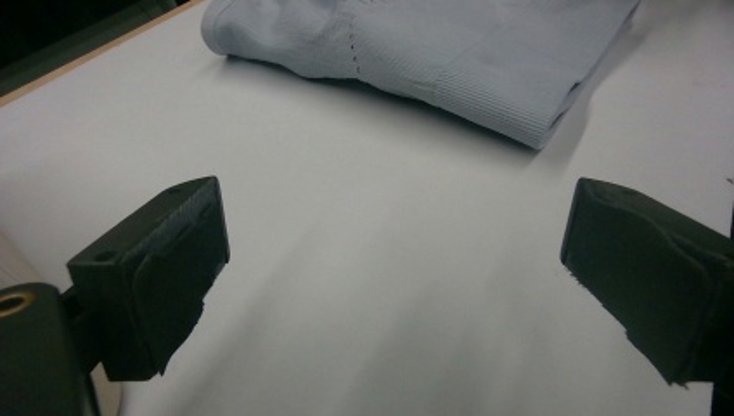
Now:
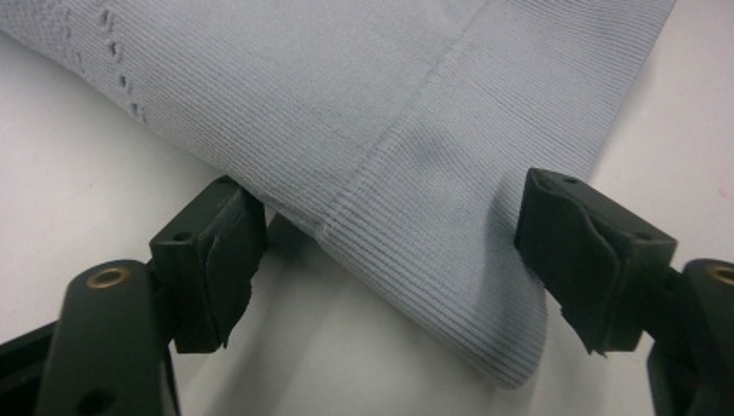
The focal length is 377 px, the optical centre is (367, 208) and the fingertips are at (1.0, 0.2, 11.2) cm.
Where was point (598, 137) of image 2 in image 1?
[590, 62]
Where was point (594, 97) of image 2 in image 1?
[587, 45]
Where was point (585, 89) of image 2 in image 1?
[582, 42]
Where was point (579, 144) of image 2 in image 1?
[577, 65]
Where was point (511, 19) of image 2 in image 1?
[538, 17]
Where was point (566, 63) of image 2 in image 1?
[571, 33]
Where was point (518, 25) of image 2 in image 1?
[542, 19]
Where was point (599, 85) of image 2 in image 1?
[591, 40]
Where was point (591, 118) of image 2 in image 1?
[585, 54]
